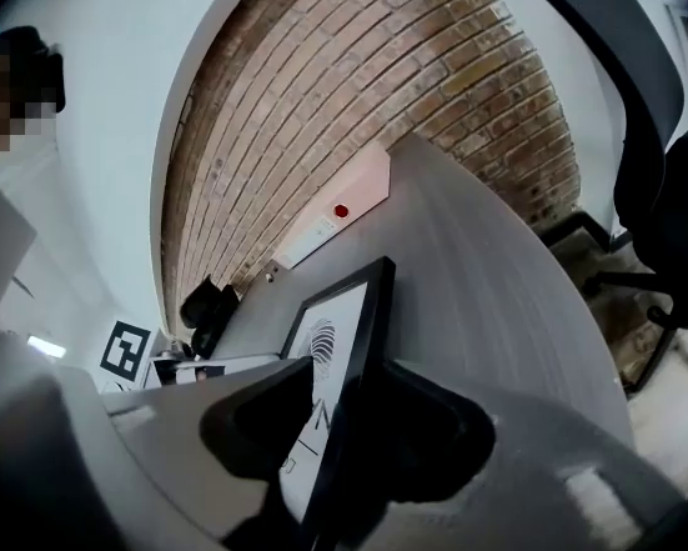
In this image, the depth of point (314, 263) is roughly 37.0 cm.
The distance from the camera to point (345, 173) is 38.4 cm.
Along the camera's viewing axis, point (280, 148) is 53.8 cm out.
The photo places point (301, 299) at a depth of 30.7 cm.
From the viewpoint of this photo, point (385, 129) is 46.1 cm away.
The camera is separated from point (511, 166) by 44.8 cm.
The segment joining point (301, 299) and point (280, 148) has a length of 53.6 cm.
